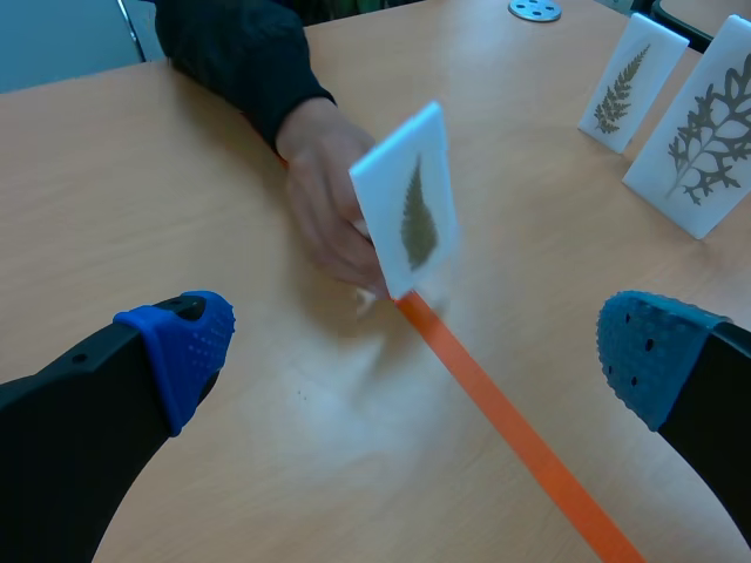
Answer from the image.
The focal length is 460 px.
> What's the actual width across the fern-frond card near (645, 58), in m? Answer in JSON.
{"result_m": 0.052}
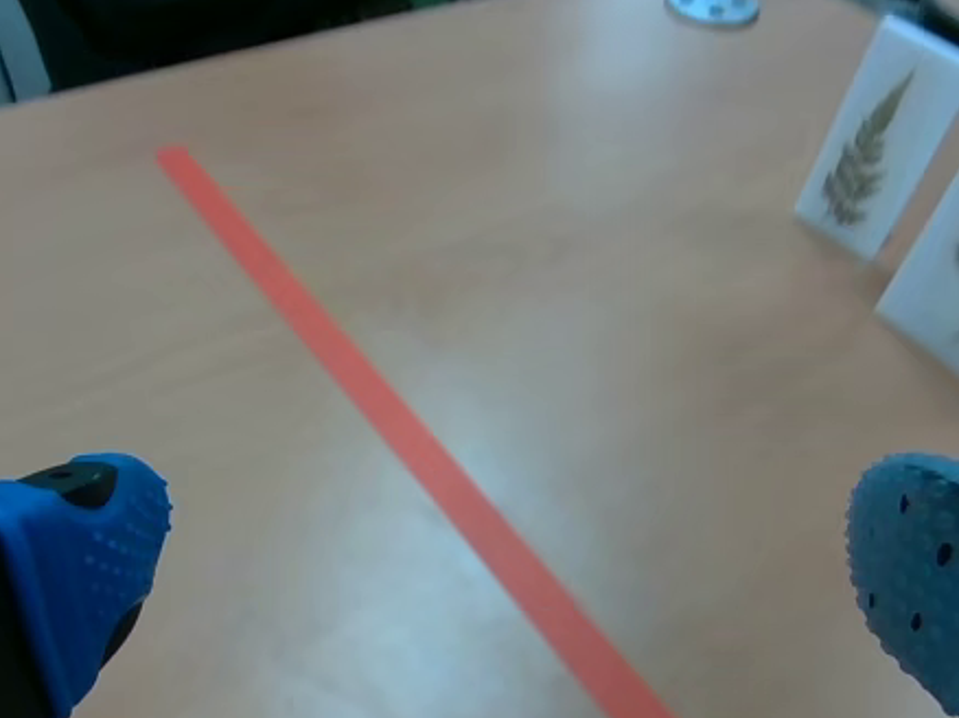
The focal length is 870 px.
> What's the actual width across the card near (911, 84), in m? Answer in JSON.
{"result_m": 0.052}
